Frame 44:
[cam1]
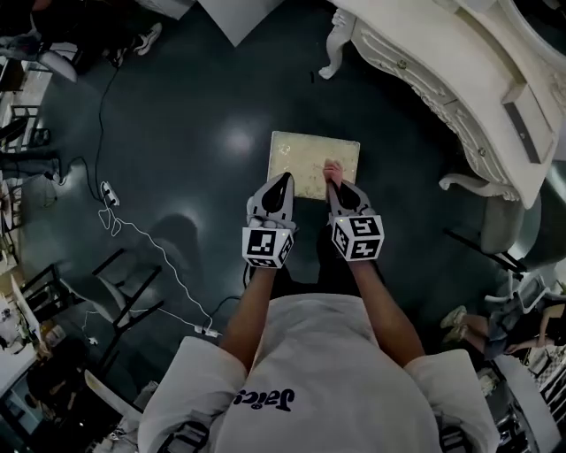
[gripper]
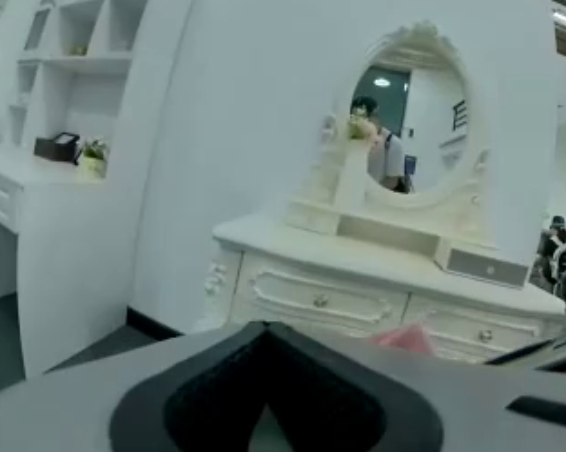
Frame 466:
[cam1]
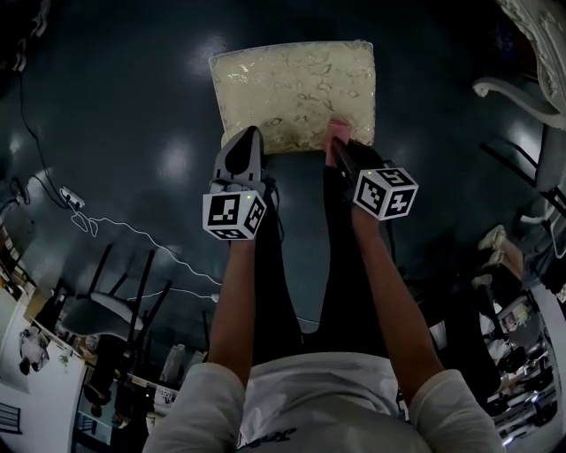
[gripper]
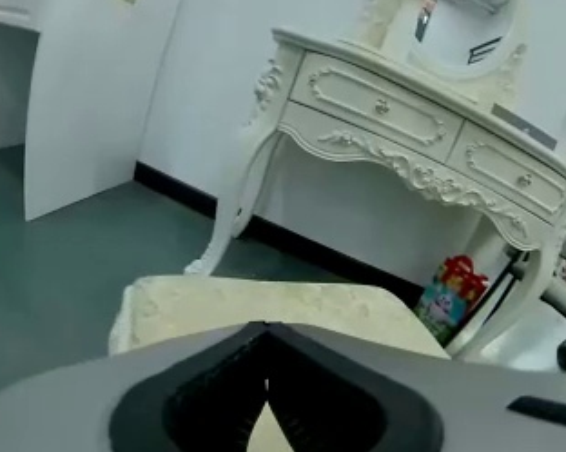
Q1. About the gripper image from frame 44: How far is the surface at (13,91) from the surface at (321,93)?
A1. 1.725 m

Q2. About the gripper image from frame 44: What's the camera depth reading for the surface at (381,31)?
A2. 0.906 m

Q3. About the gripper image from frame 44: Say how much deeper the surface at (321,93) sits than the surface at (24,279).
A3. 0.313 m

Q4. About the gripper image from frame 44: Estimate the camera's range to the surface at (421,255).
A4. 0.867 m

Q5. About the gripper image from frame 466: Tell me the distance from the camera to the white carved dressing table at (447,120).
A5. 0.554 m

